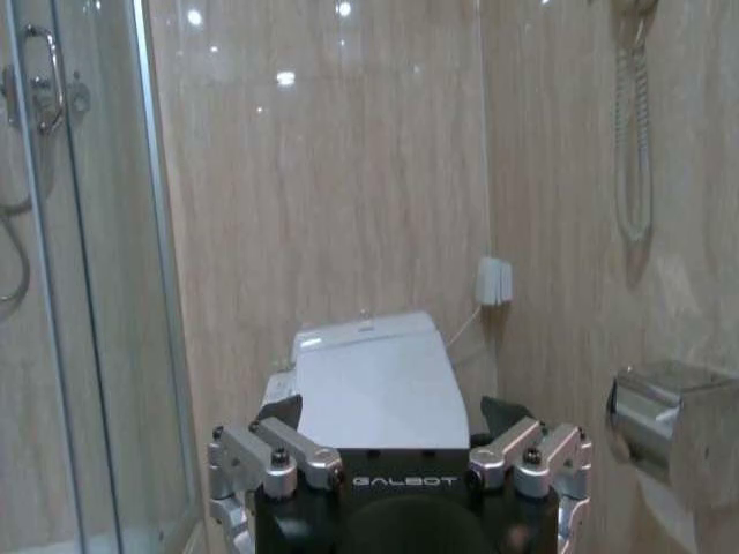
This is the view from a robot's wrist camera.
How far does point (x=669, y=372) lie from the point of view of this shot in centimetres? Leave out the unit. 55.6
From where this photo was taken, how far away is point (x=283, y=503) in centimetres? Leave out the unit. 12.3
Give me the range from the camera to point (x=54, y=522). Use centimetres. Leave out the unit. 112.7
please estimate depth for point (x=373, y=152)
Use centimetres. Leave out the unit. 121.7
